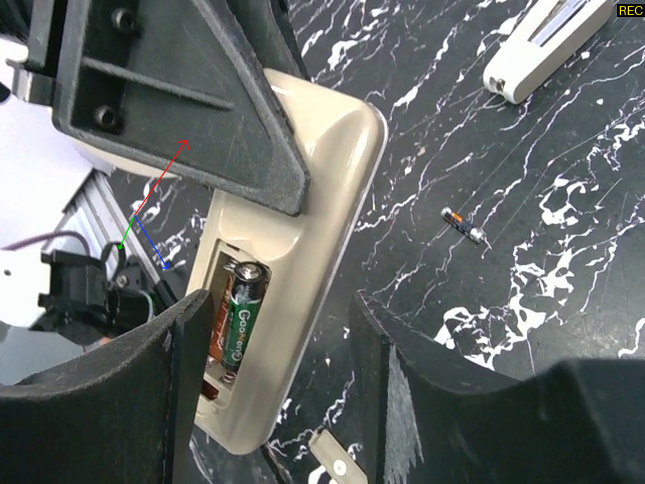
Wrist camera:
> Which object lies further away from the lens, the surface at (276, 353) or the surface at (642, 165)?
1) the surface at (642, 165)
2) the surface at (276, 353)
1
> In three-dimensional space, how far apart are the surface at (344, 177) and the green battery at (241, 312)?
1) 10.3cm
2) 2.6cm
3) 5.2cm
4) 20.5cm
3
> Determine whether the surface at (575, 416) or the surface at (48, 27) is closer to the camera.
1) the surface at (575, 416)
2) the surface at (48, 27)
1
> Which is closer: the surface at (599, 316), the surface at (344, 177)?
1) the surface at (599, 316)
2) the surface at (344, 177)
2
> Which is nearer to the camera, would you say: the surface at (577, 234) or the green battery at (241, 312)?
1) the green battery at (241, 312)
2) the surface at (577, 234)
1
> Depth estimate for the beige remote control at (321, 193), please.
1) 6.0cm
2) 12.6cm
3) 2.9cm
2
